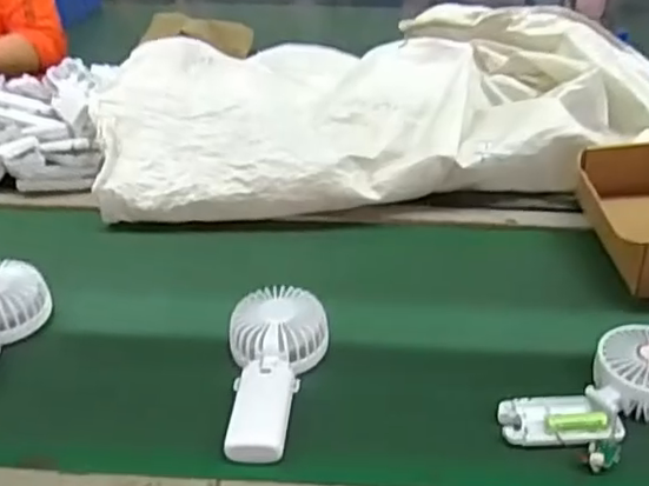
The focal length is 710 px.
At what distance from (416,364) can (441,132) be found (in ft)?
1.00

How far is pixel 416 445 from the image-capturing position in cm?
71.8

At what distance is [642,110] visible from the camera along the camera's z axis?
91.5 centimetres

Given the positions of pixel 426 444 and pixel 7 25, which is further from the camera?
pixel 7 25

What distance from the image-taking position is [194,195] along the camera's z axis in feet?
2.77

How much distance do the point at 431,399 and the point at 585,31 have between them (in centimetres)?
57.1

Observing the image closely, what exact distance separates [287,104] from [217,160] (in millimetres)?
132

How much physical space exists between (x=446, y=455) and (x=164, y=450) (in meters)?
0.28

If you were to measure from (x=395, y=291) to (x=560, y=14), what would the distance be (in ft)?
1.53

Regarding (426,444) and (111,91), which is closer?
(426,444)

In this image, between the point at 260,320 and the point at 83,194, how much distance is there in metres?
0.34

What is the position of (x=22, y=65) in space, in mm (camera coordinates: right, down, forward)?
(-538, -318, 1333)

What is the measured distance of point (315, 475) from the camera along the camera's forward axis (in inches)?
28.41

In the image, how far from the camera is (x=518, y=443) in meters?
0.55

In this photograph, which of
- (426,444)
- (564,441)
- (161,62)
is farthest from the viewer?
(161,62)

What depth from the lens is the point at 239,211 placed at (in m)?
0.84

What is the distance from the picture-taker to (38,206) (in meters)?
0.88

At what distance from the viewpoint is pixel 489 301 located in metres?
0.80

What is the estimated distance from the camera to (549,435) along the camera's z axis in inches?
21.41

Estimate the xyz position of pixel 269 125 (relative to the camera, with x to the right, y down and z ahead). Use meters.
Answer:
(-0.067, -0.144, 0.890)

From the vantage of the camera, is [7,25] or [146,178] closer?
[146,178]

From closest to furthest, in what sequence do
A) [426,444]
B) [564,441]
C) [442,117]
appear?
[564,441]
[426,444]
[442,117]

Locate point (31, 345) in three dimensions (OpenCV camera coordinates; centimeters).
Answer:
(-26.7, 9.4, 67.1)
